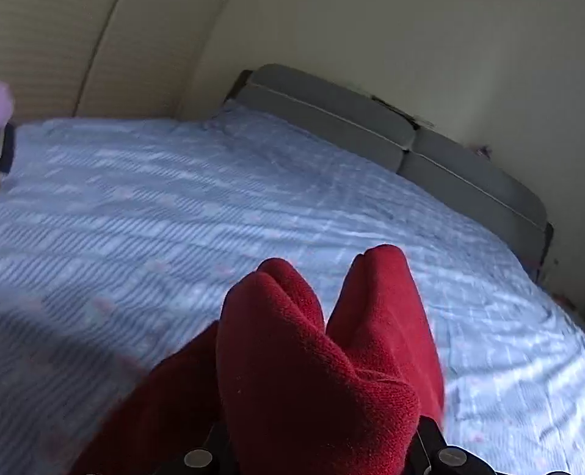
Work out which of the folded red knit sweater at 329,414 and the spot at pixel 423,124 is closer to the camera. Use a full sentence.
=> Comparing how far the folded red knit sweater at 329,414 and the spot at pixel 423,124 are from the camera, the nearer is the folded red knit sweater at 329,414.
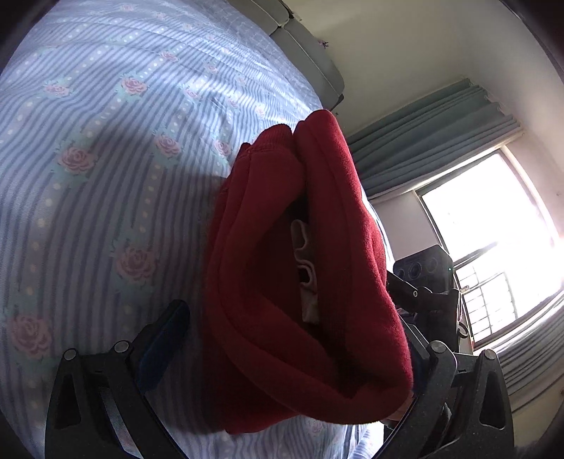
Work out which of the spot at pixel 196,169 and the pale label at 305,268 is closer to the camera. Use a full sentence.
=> Comparing how far the spot at pixel 196,169 and the pale label at 305,268 are from the camera, the nearer is the pale label at 305,268.
